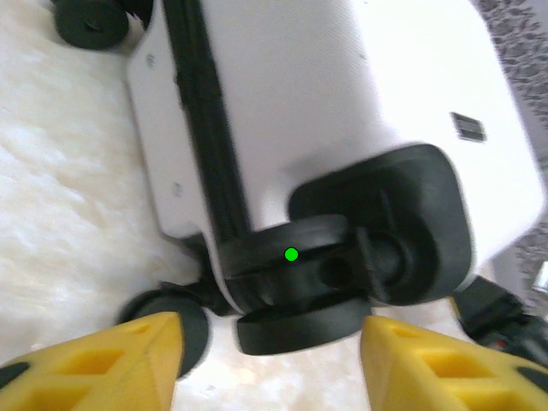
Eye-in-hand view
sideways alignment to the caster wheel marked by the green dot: 0.008 metres to the right
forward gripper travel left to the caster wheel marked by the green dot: 0.037 metres
